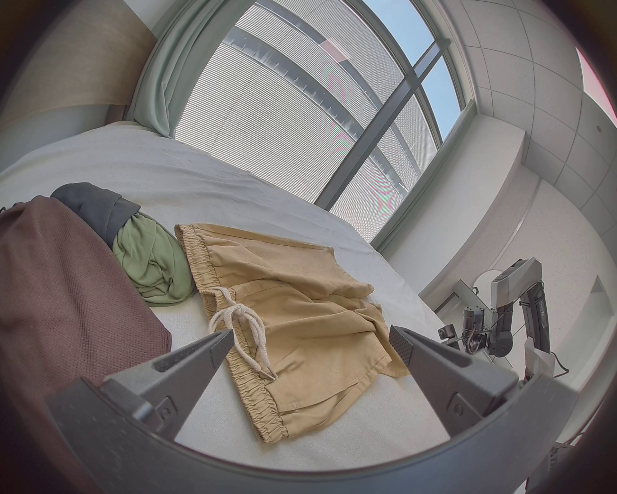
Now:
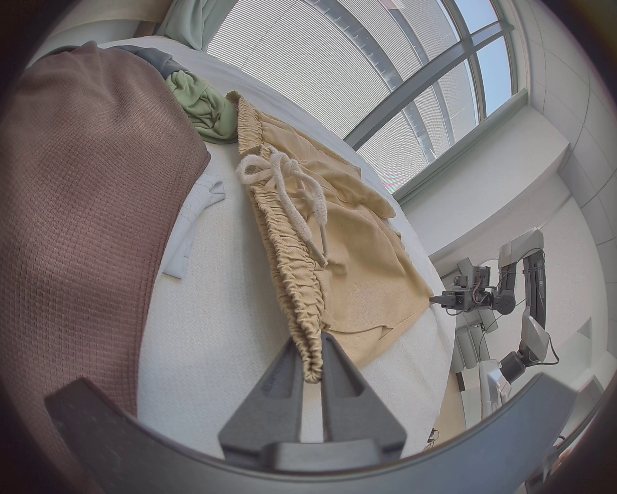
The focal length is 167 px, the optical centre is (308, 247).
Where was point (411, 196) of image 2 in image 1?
[393, 234]
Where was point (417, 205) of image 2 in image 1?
[402, 241]
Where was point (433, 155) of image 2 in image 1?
[405, 189]
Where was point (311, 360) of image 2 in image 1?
moved
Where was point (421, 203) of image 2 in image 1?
[404, 238]
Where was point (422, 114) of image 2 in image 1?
[386, 154]
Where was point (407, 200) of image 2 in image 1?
[391, 239]
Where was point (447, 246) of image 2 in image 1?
[440, 272]
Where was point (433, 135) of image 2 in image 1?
[400, 172]
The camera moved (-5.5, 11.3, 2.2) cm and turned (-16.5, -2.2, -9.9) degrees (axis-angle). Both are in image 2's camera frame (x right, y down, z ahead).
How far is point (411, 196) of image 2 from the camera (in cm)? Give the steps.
In image 1: (393, 234)
Lens distortion: too large to triangulate
Depth by eye ≈ 189.7 cm
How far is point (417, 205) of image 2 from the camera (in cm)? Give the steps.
In image 1: (402, 241)
Lens distortion: too large to triangulate
Depth by eye ≈ 188.6 cm
